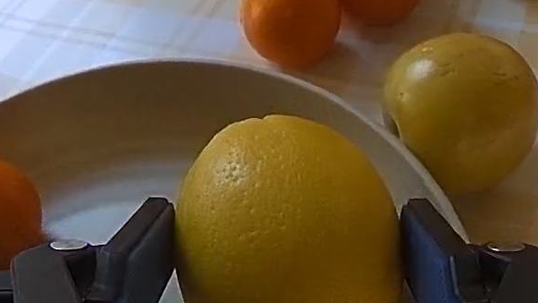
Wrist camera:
the yellow-green fruit at column 460, row 97 aperture needed	41 millimeters
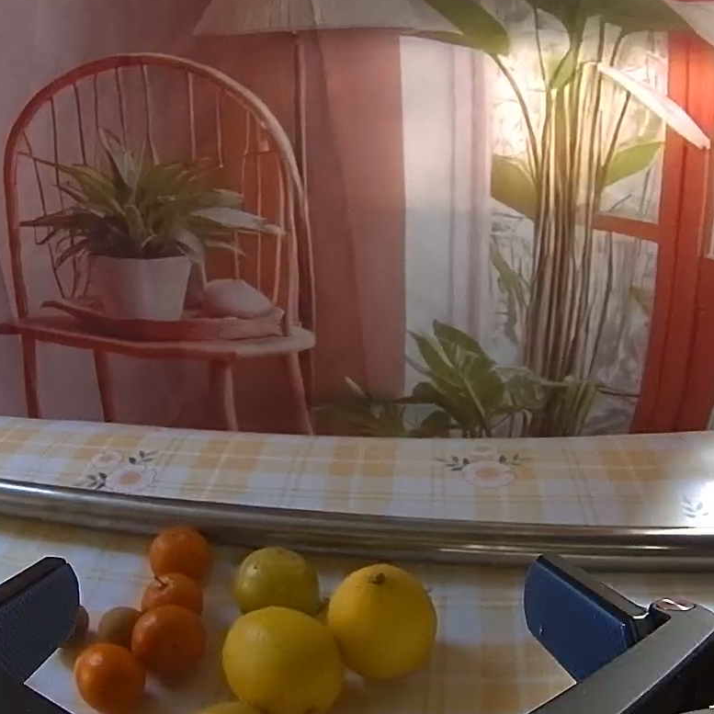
the large lemon at column 381, row 615 aperture needed	50 millimeters
